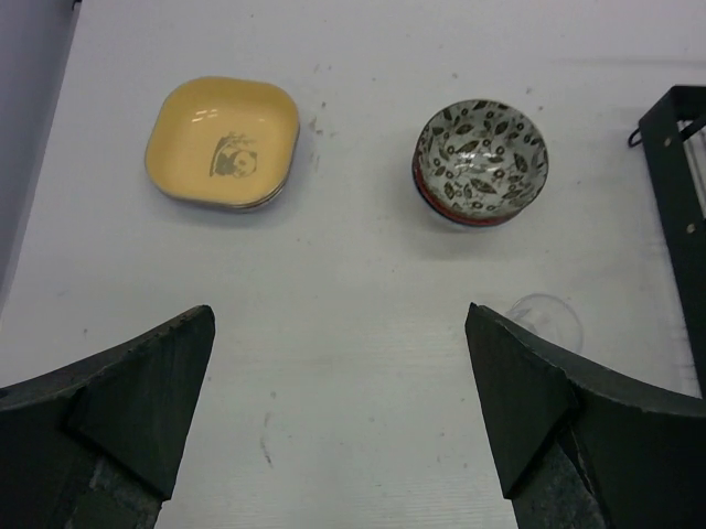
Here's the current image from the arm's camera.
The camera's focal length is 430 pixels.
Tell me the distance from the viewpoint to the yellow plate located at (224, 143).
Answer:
The yellow plate located at (224, 143) sits about 46.1 centimeters away.
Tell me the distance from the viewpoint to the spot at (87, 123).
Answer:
The spot at (87, 123) sits about 48.4 centimeters away.
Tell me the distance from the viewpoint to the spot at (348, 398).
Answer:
The spot at (348, 398) sits about 39.4 centimeters away.
